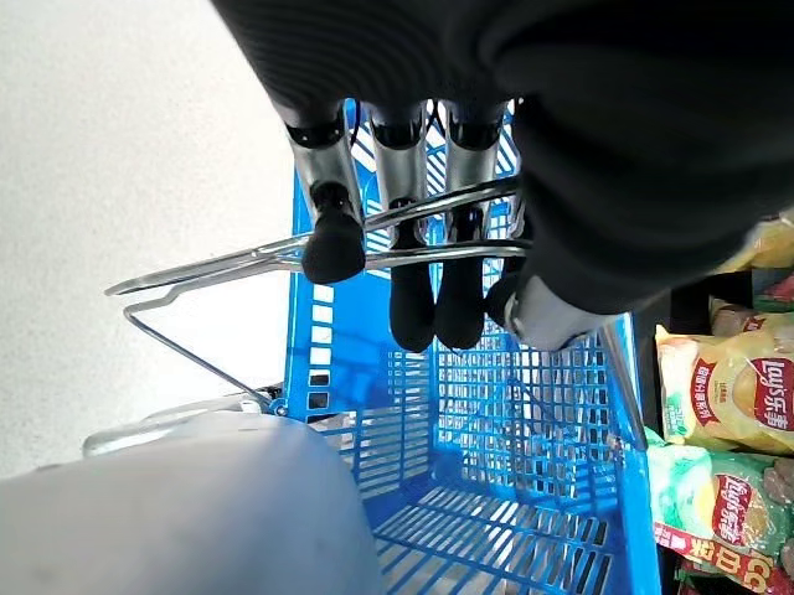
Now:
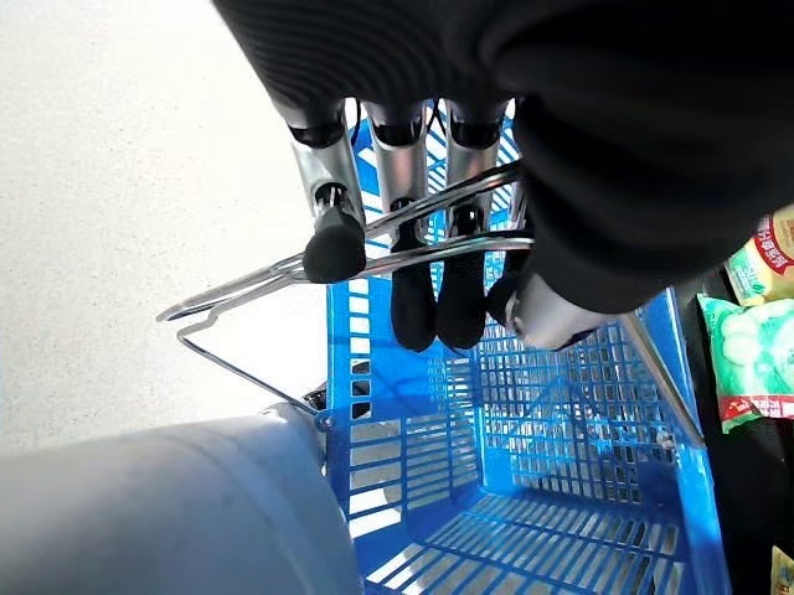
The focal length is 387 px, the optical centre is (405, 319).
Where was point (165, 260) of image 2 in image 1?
[171, 216]
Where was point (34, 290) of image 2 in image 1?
[33, 198]
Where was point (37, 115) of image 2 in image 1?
[103, 40]
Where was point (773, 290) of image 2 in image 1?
[694, 437]
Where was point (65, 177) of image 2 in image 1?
[106, 106]
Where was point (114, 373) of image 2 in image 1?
[79, 303]
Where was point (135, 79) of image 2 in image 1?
[208, 44]
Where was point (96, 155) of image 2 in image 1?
[144, 97]
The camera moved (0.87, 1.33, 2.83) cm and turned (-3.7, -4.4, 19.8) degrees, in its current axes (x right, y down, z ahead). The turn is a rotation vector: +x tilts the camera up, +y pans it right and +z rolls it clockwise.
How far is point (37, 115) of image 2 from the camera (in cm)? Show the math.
In image 1: (103, 40)
Lens distortion: small
Corrected for the turn = (103, 40) rotated by (3.7, 4.4, -19.8) degrees = (61, 134)
Parallax in x = 61 − 37 = 24 px
Pixels from centre = 61 − 405 = -344 px
Depth = (focal length × move right − pixels from centre × move ahead) ÷ parallax = (387 × 0.87 − (-344) × 2.83) ÷ 24 = (336.69 − (-973.52)) ÷ 24 = 1310.21 ÷ 24 = 54.6 cm
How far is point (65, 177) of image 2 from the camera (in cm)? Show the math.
In image 1: (106, 106)
Lens distortion: small
Corrected for the turn = (106, 106) rotated by (3.7, 4.4, -19.8) degrees = (88, 194)
Parallax in x = 88 − 65 = 23 px
Pixels from centre = 88 − 405 = -317 px
Depth = (focal length × move right − pixels from centre × move ahead) ÷ parallax = (387 × 0.87 − (-317) × 2.83) ÷ 23 = (336.69 − (-897.11)) ÷ 23 = 1233.8 ÷ 23 = 53.6 cm
